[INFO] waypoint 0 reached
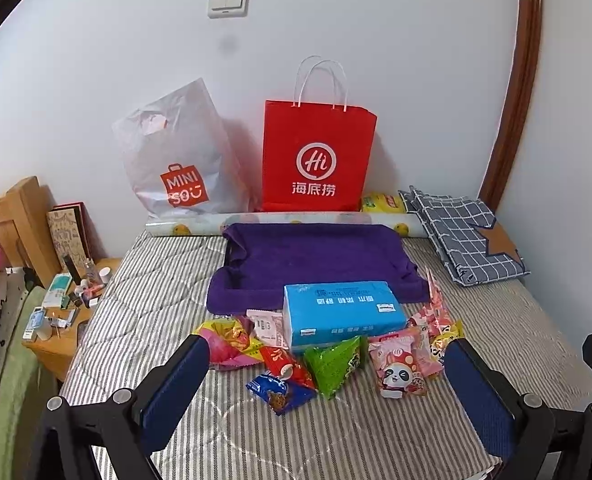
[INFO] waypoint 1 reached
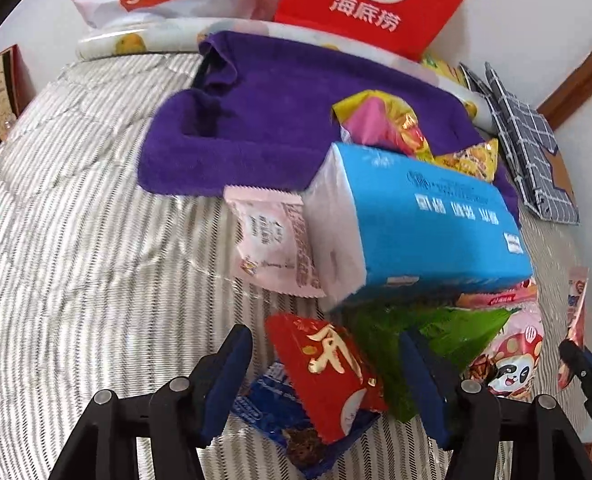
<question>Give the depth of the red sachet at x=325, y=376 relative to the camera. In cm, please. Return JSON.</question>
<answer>{"result_cm": 9.5}</answer>
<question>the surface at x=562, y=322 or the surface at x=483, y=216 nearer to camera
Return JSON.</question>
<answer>{"result": "surface at x=483, y=216"}</answer>
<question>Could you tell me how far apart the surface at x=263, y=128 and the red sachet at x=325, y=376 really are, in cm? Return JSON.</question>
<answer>{"result_cm": 19.5}</answer>
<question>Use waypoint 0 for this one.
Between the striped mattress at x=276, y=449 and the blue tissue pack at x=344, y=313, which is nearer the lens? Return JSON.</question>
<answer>{"result": "striped mattress"}</answer>
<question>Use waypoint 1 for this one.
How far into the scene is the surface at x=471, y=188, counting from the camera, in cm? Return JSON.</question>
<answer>{"result_cm": 16.6}</answer>
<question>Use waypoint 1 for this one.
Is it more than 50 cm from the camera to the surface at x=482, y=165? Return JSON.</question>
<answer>{"result": false}</answer>
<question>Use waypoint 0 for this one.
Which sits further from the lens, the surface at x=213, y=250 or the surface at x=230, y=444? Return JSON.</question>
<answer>{"result": "surface at x=213, y=250"}</answer>
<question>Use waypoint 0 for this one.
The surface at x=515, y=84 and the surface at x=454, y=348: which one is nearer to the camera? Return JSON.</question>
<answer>{"result": "surface at x=454, y=348"}</answer>
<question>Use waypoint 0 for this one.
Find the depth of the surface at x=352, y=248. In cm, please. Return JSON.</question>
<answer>{"result_cm": 56.9}</answer>
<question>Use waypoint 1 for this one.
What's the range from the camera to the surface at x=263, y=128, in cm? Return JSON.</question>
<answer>{"result_cm": 22.0}</answer>
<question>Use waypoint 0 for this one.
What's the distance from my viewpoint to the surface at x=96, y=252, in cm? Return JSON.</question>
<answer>{"result_cm": 76.5}</answer>
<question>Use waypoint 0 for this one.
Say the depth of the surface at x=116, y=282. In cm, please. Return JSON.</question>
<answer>{"result_cm": 44.0}</answer>
